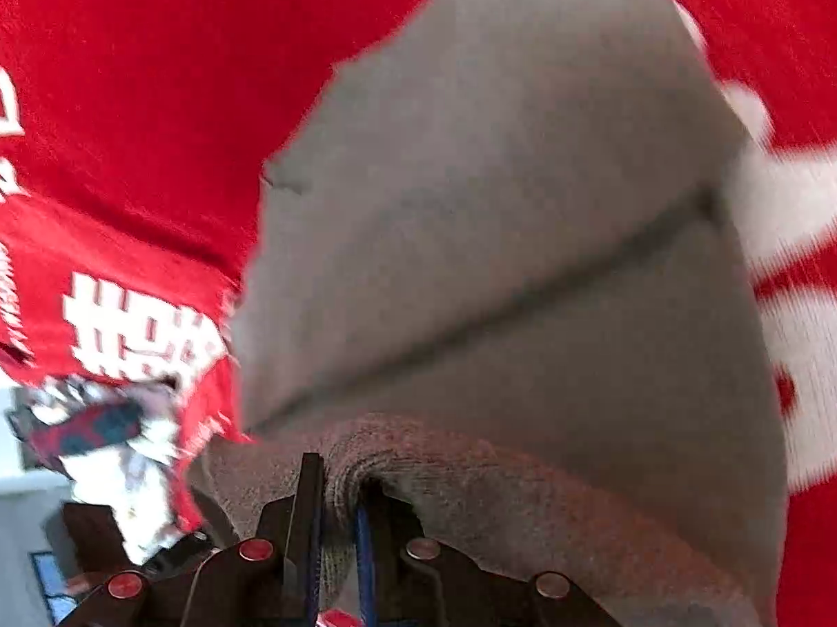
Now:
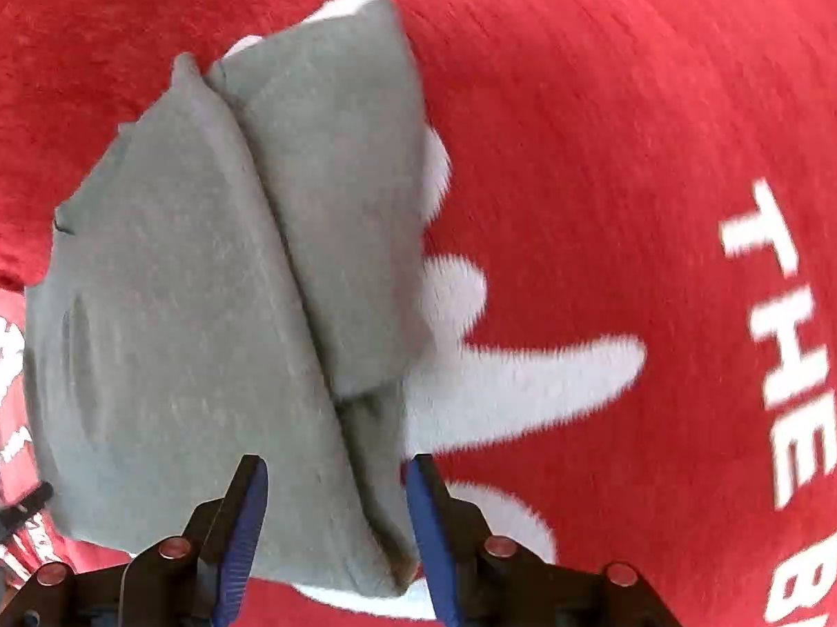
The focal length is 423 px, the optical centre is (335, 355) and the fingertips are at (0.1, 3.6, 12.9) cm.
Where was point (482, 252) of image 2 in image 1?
[749, 77]
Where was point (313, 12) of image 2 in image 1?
out of view
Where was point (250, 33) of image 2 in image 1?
out of view
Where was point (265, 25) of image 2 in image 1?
out of view
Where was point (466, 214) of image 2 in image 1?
[726, 53]
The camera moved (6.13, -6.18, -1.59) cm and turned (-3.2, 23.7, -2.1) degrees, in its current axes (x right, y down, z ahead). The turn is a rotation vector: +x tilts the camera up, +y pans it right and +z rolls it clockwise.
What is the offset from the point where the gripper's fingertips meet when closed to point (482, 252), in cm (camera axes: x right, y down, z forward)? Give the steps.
Match in image 1: (749, 77)
Lens distortion: too large to triangulate
Estimated depth ≈ 12.6 cm
Right of the camera ≈ 4.7 cm
Down from the camera ≈ -3.3 cm
From the fingertips = (right, down, depth) − fingertips = (4.7, -3.3, 12.6) − (0.1, 3.6, 12.9) = (4.6, -6.9, -0.3) cm
Between the fingers? no
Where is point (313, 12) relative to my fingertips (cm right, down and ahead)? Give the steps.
Match in image 1: out of view, so can't triangulate
Estimated depth ≈ 16.5 cm
Right of the camera ≈ -1.1 cm
Down from the camera ≈ -17.7 cm
From the fingertips = (right, down, depth) − fingertips = (-1.1, -17.7, 16.5) − (0.1, 3.6, 12.9) = (-1.2, -21.3, 3.6) cm
Between the fingers? no
